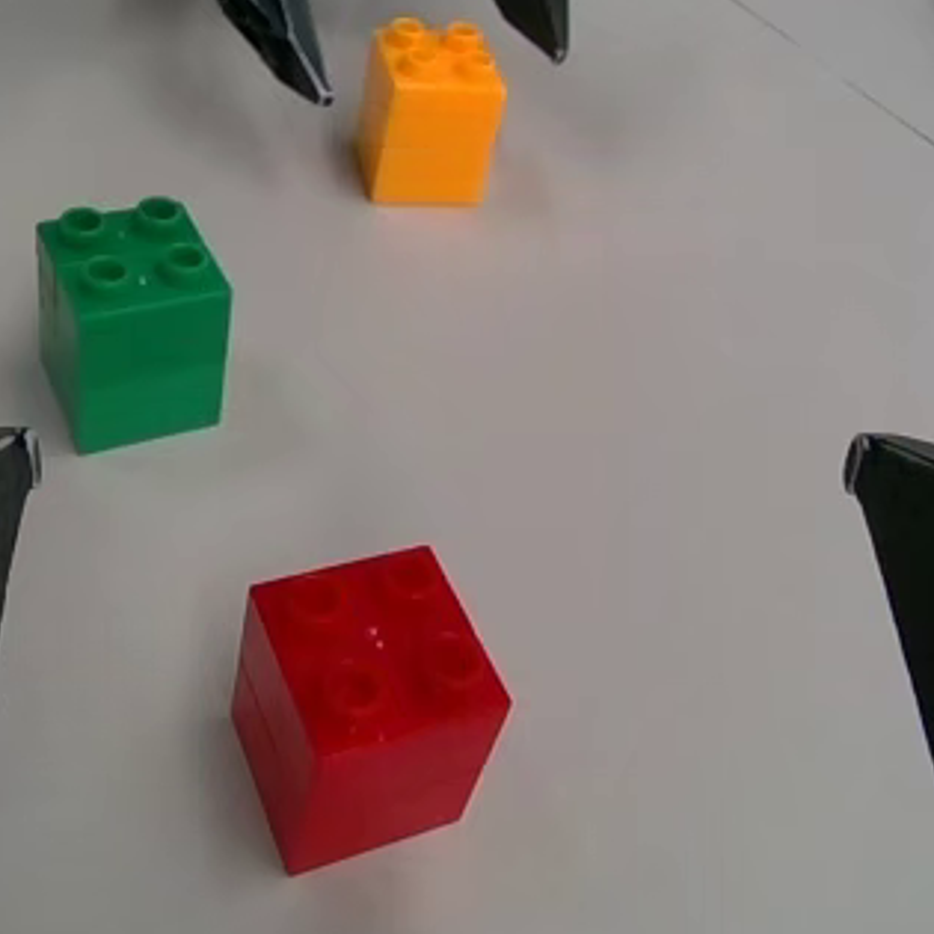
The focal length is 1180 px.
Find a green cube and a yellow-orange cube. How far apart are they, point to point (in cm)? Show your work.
Green cube: pixel (134, 295), depth ≈ 22.4 cm
Yellow-orange cube: pixel (437, 96), depth ≈ 29.9 cm
Offset across the image ≈ 8.3 cm
Depth offset = 29.9 - 22.4 = 7.5 cm
Distance = √(offset across the image² + depth offset²) = √(8.3² + 7.5²) = 11.2 cm
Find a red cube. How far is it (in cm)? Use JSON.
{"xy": [372, 704], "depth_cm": 16.6}
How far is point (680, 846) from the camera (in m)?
0.198
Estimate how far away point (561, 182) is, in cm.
34.3
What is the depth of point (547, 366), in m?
0.283
